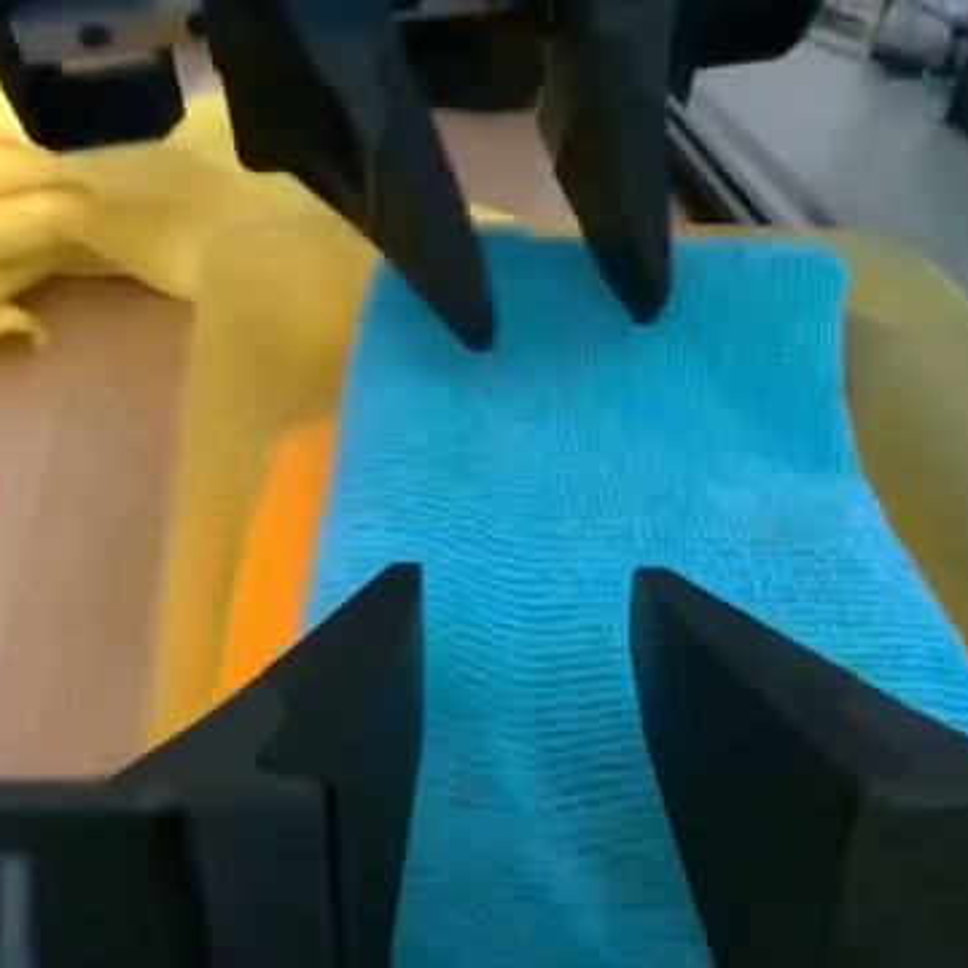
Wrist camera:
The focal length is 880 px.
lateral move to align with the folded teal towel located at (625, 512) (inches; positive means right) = 0.8
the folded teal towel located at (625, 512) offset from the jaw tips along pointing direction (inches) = 1.7
